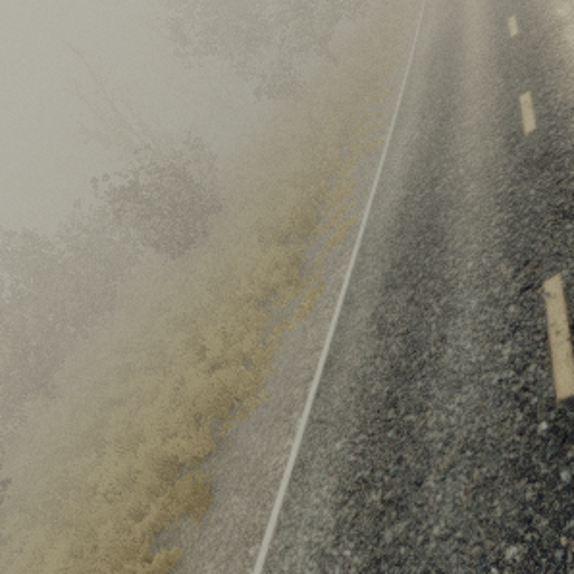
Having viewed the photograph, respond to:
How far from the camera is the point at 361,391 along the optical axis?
23.9ft

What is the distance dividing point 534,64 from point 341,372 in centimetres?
641

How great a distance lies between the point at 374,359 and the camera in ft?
24.8

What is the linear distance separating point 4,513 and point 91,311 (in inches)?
580

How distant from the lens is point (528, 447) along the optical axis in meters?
4.72

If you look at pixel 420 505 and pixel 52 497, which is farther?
pixel 52 497

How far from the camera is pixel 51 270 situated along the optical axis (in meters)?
28.7

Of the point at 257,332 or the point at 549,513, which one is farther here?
the point at 257,332

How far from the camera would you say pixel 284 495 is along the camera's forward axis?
23.5ft

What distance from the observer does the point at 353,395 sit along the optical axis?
24.2 feet

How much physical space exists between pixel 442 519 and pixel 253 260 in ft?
37.8

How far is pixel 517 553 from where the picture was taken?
420cm

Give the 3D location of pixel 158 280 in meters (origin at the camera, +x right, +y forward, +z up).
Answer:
(-5.25, 25.42, 0.39)

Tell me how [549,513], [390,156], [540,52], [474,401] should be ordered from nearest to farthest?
[549,513], [474,401], [540,52], [390,156]

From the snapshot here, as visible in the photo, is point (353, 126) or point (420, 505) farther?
point (353, 126)

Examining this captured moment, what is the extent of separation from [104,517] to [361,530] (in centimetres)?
676

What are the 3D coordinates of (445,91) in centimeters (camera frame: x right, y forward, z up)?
(354, 1335, 439)

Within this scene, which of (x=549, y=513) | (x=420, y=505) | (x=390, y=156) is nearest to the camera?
(x=549, y=513)

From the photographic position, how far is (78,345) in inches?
1199

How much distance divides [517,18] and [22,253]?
23.9m

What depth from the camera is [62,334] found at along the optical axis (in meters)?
28.7

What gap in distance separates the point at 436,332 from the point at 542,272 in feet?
4.35

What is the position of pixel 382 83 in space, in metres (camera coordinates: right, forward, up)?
(3.24, 20.33, 6.95)
